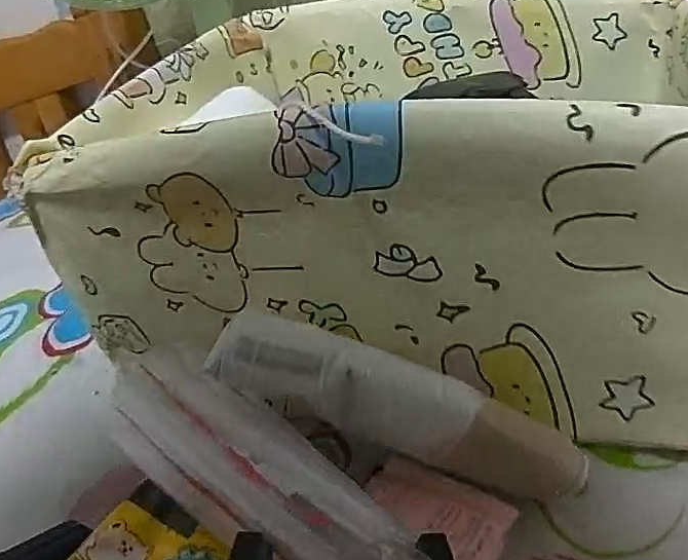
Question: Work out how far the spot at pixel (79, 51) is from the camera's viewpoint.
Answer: 0.667 m

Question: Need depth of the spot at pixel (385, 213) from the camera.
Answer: 0.133 m

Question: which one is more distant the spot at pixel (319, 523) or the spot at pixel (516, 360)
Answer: the spot at pixel (516, 360)

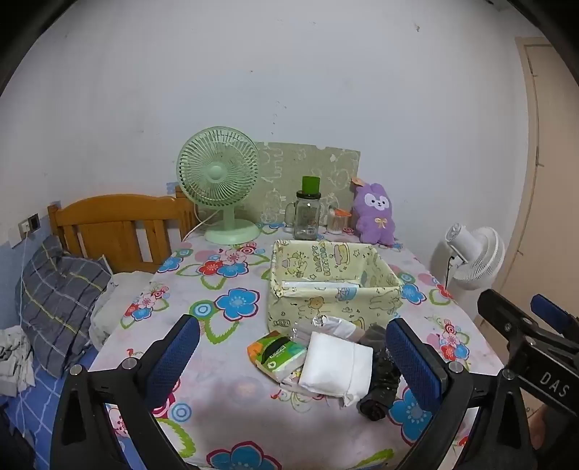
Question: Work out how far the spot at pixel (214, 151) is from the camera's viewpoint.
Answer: 0.461 m

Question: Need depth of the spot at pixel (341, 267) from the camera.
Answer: 0.441 m

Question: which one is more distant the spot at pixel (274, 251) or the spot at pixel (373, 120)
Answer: the spot at pixel (373, 120)

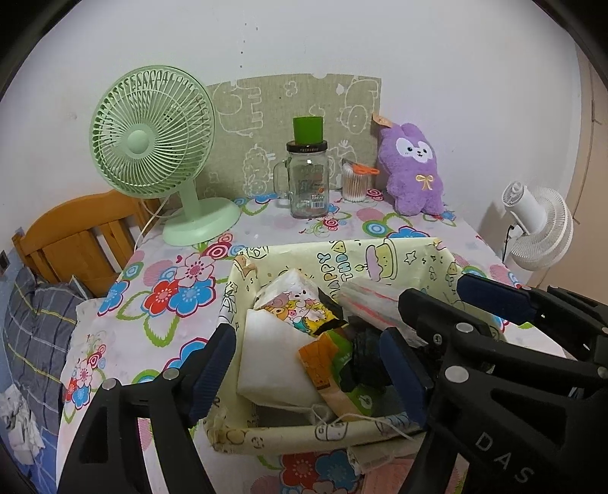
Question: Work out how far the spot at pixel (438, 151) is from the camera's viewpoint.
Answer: 0.495 m

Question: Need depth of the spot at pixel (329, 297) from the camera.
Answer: 0.206 m

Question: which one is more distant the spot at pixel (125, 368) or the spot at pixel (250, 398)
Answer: the spot at pixel (125, 368)

